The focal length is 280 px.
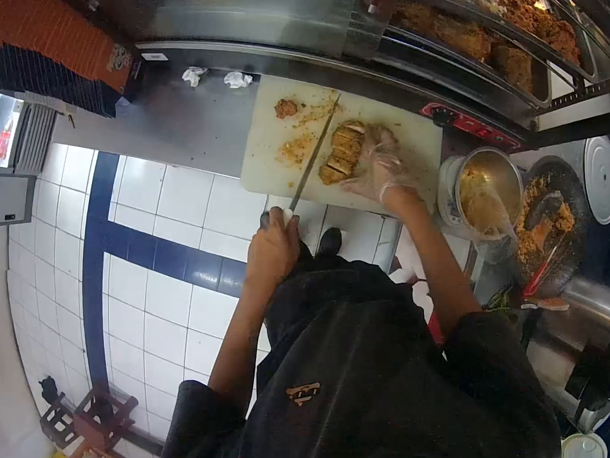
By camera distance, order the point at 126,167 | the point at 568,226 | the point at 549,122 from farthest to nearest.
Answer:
1. the point at 126,167
2. the point at 568,226
3. the point at 549,122

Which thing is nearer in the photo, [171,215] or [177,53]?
[177,53]

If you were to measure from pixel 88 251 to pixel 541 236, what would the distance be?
212.5 centimetres

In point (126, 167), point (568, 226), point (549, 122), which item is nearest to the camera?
point (549, 122)

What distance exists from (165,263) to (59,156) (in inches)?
43.44

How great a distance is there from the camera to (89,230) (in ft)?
4.436

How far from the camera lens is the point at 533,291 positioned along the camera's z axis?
451 millimetres

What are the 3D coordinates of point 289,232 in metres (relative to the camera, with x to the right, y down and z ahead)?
(-0.025, 0.006, 0.457)

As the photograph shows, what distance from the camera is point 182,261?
138.0cm

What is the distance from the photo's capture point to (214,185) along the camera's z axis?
1.352 metres

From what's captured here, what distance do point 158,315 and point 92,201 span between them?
80.4 cm

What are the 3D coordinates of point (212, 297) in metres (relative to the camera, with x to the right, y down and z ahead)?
(-0.501, 0.370, 1.423)

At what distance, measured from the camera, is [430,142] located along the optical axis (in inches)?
20.66

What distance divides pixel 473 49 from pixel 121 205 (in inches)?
66.45

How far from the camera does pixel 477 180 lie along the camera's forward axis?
0.487 metres

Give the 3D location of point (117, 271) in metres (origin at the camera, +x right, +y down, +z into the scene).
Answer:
(-1.105, 0.252, 1.365)

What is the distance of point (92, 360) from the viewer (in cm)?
147.5

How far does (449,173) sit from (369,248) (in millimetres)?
862

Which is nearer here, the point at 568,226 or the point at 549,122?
the point at 549,122

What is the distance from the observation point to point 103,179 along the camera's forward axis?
1.338 meters

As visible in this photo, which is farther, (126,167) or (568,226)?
(126,167)

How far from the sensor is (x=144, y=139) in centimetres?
53.3

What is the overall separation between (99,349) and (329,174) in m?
2.044
